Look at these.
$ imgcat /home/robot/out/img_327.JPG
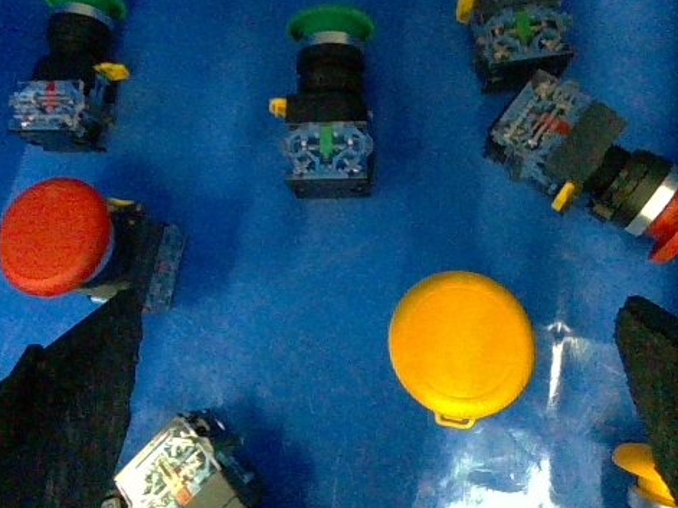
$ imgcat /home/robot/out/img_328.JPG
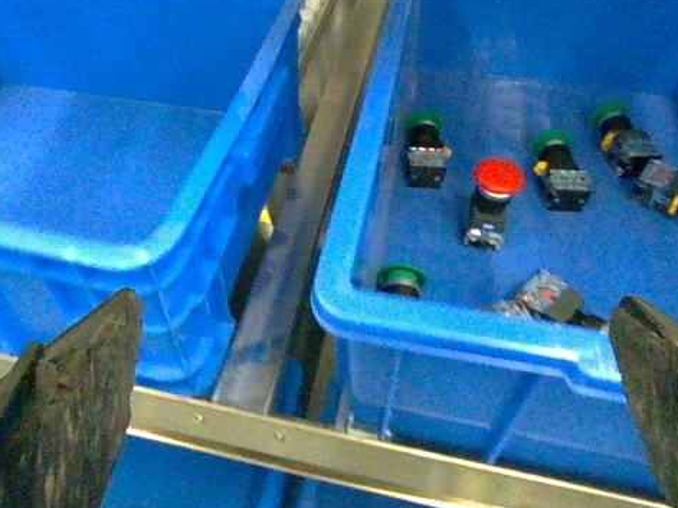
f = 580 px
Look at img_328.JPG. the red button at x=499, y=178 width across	42 millimeters.
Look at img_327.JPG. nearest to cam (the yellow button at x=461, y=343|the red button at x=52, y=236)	The yellow button.
